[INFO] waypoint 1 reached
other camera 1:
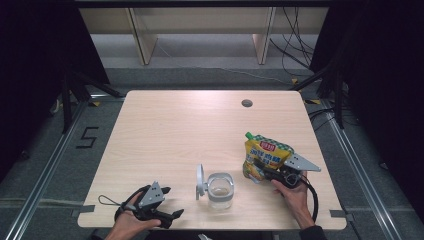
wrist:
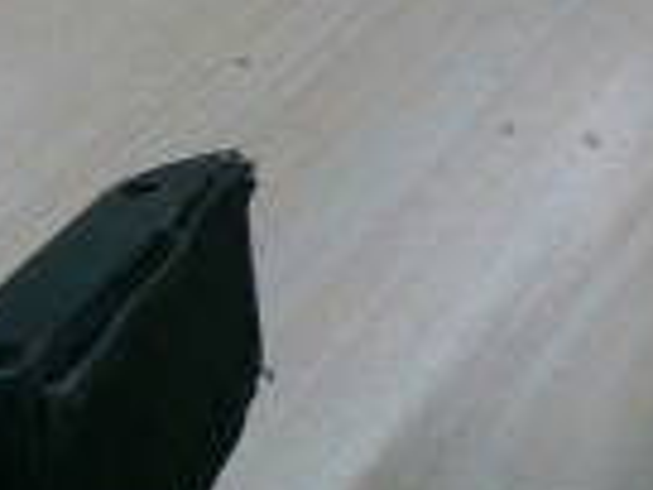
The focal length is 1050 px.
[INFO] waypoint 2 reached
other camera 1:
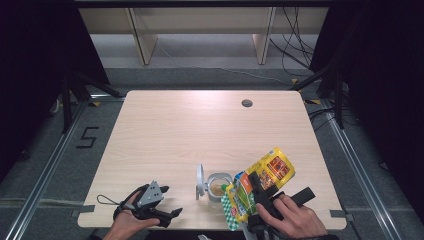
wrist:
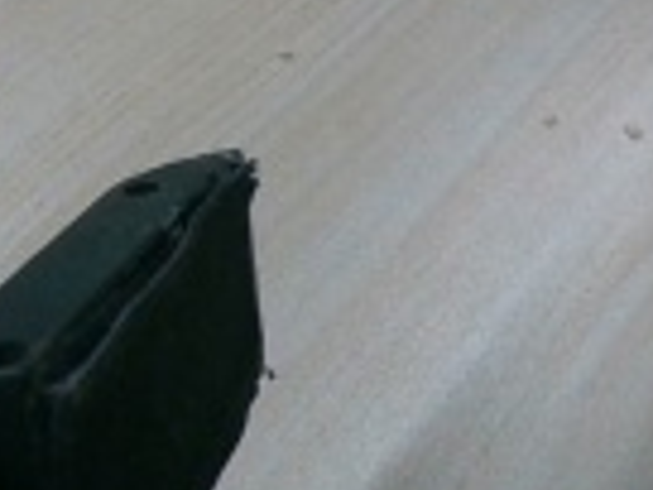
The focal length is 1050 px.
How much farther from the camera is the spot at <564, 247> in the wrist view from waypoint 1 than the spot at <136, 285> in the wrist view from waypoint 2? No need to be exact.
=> 6 cm
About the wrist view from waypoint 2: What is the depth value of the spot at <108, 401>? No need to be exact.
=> 7 cm
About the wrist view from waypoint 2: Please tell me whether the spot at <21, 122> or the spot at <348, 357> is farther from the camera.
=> the spot at <21, 122>
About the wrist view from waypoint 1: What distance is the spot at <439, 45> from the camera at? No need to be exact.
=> 16 cm
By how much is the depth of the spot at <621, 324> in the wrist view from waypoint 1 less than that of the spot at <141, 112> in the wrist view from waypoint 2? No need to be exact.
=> 3 cm
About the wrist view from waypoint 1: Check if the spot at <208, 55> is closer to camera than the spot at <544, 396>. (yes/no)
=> no
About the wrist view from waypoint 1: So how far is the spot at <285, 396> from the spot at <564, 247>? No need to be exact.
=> 4 cm
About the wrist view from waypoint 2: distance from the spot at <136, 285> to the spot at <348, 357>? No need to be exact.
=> 6 cm
